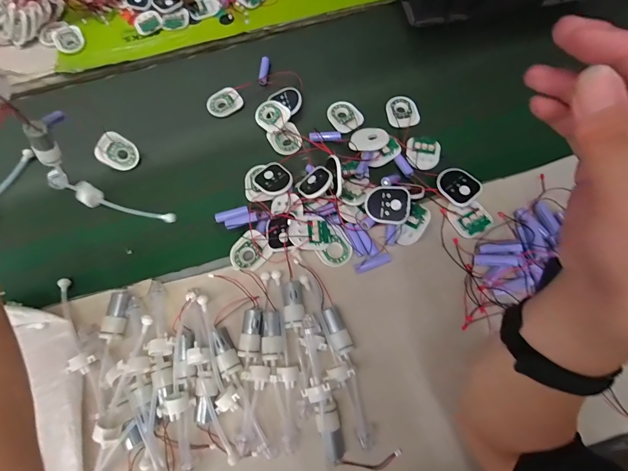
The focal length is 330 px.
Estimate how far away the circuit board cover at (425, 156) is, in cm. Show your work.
Edge pixels: (405, 153), (441, 153)
Real size ~ 5.4 cm
Apparent size = 441 - 405 = 36 px
Distance from the camera = focal length * real size / apparent size = 330 * 5.4 / 36 = 49.5 cm
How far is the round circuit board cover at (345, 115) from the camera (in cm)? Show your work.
Edge pixels: (332, 103), (355, 130)
Real size ~ 5.6 cm
Apparent size = sqrt((355 - 332)**2 + (130 - 103)**2) = 35 px
Distance from the camera = focal length * real size / apparent size = 330 * 5.6 / 35 = 52.8 cm
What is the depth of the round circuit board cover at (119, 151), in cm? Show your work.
Edge pixels: (98, 140), (137, 165)
Real size ~ 7.2 cm
Apparent size = sqrt((137 - 98)**2 + (165 - 140)**2) = 46 px
Distance from the camera = focal length * real size / apparent size = 330 * 7.2 / 46 = 51.7 cm
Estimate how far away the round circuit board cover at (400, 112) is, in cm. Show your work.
Edge pixels: (385, 111), (418, 111)
Real size ~ 5.3 cm
Apparent size = 418 - 385 = 33 px
Distance from the camera = focal length * real size / apparent size = 330 * 5.3 / 33 = 53.0 cm
